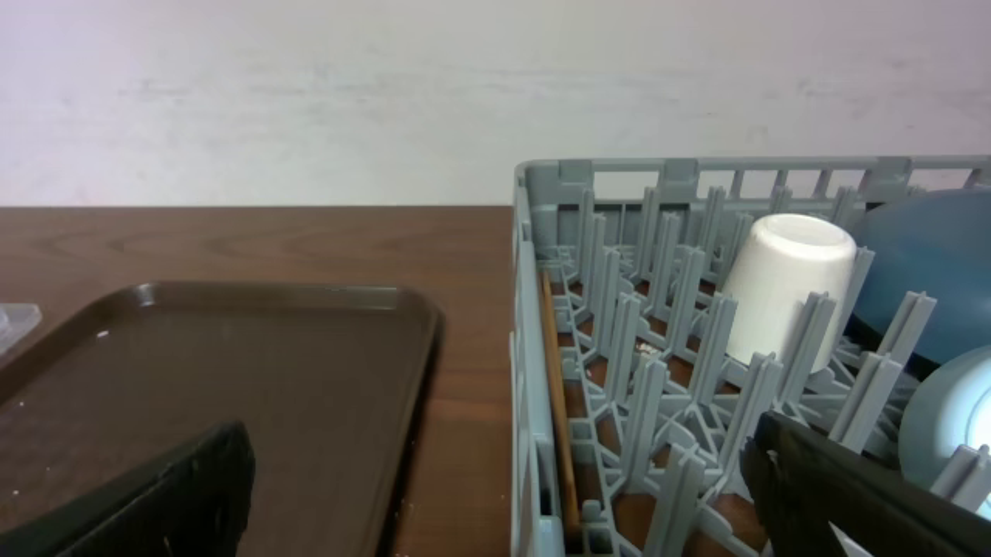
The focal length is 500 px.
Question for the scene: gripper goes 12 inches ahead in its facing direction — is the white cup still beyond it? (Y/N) N
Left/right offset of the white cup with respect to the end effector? 6.8 inches to the right, approximately.
